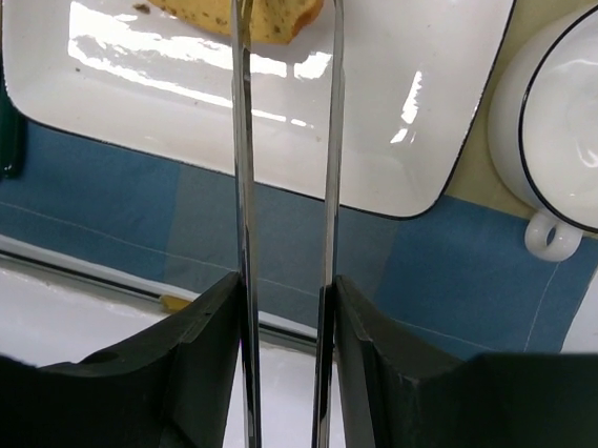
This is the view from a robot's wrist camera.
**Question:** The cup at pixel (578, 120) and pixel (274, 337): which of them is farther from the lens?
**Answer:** pixel (274, 337)

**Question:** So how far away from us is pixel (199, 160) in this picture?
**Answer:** about 239 mm

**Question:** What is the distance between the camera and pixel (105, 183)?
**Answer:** about 262 mm

